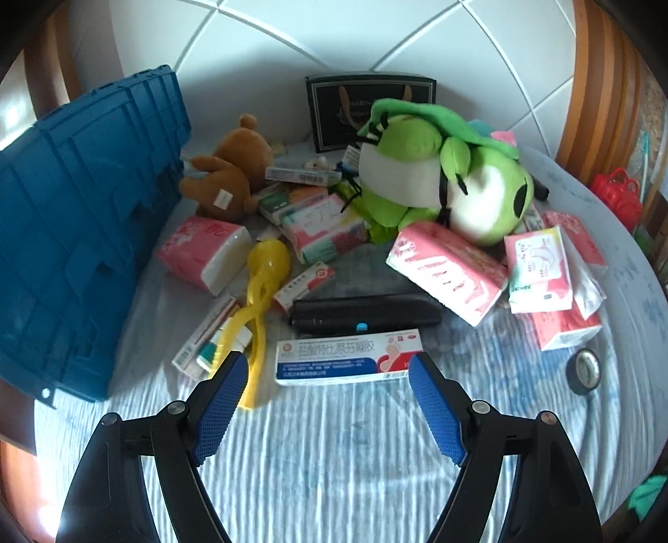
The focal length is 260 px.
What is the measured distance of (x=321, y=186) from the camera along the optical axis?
34.6 cm

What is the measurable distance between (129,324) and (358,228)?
343mm

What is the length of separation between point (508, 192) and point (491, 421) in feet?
0.78

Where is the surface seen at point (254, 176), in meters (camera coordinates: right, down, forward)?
(-0.121, -0.174, 0.375)

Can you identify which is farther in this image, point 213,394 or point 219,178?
point 219,178

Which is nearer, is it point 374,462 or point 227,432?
point 374,462

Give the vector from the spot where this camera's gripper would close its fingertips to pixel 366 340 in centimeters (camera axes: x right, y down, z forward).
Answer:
(3.3, 1.5, 9.4)

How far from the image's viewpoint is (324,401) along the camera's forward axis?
0.22 meters

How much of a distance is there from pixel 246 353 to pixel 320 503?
162mm

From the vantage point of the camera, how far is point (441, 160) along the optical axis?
204mm

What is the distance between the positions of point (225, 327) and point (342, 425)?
13.7 centimetres

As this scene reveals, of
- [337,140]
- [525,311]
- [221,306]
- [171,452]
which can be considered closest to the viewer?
[171,452]

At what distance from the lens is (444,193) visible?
0.24 meters

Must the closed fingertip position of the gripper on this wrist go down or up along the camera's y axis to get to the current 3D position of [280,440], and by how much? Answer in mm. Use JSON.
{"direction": "down", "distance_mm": 103}

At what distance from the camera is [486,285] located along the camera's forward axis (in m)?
0.19

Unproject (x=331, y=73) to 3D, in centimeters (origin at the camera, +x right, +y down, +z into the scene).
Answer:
(0.5, -49.1, 45.0)

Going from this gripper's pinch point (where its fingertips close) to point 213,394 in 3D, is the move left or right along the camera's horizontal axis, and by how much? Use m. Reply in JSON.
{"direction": "left", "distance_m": 0.040}

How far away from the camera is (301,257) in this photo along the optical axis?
28.7 centimetres

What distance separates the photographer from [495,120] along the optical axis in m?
0.54

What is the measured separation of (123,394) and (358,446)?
28.1 cm

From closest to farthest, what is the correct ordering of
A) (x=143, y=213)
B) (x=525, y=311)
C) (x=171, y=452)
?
1. (x=171, y=452)
2. (x=525, y=311)
3. (x=143, y=213)

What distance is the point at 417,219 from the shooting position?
27.9 centimetres

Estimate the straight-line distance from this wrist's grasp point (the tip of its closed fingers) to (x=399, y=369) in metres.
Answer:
0.10

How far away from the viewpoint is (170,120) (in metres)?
0.33

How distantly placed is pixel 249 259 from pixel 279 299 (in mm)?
60

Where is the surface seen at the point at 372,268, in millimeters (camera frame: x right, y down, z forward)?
(51, -20, 303)

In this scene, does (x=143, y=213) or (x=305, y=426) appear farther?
(x=143, y=213)
